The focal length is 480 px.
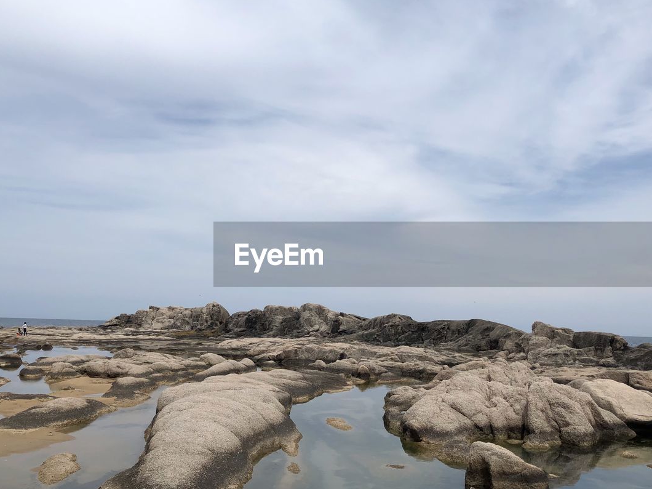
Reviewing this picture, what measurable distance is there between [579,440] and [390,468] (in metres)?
11.4

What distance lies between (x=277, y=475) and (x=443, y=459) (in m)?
8.08

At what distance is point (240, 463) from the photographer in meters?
18.1

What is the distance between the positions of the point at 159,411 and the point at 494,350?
195ft

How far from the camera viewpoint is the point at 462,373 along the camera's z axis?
103 feet

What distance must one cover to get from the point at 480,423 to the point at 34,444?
70.5 ft

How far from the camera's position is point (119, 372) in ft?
139

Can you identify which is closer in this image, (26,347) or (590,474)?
(590,474)

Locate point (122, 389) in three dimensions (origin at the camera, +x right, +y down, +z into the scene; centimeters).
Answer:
(-1461, 1052, 3479)

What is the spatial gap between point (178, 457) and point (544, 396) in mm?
20775

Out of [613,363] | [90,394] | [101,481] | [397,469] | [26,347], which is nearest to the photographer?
[101,481]

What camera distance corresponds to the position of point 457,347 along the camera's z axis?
78.4 m

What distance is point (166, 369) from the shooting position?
45.4m

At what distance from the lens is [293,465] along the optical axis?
788 inches

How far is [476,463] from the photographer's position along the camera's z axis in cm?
1774

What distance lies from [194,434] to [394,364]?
40.3 meters

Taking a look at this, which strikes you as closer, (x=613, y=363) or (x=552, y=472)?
(x=552, y=472)

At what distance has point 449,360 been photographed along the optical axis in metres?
59.8

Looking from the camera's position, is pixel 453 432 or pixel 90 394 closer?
pixel 453 432

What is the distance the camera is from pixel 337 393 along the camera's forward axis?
4010 cm

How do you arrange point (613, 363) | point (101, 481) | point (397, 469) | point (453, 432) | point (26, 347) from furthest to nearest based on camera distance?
point (26, 347), point (613, 363), point (453, 432), point (397, 469), point (101, 481)

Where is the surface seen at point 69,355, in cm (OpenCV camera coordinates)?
(-2602, 1143, 4931)

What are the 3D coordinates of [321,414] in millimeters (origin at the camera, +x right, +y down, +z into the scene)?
(-296, 11157, 31298)
